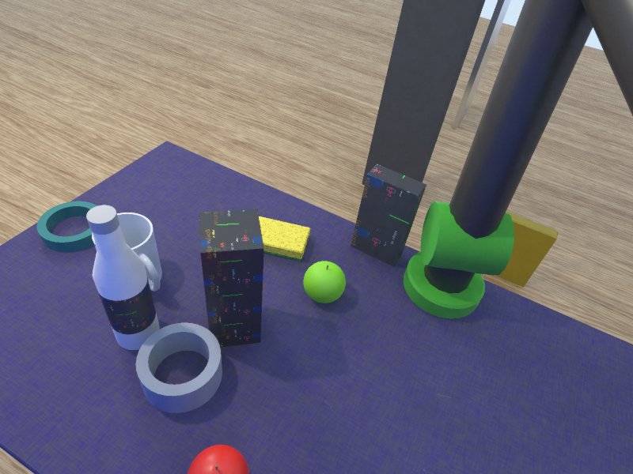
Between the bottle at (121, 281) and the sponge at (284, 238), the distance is 12.2 inches.
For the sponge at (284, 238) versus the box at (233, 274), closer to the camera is the box.
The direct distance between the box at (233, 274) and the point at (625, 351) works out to 25.2 inches.
